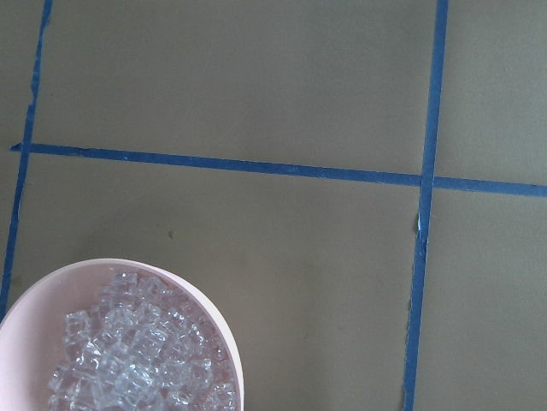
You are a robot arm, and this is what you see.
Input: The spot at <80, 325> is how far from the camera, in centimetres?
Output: 35.0 centimetres
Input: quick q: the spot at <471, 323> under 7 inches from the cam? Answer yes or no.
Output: No
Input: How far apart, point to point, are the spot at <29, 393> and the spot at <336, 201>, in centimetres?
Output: 31.5 centimetres
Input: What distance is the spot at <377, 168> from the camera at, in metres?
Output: 0.365 metres
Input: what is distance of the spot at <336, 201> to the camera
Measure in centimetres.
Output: 36.8 centimetres
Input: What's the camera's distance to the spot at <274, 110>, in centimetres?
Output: 38.2 centimetres
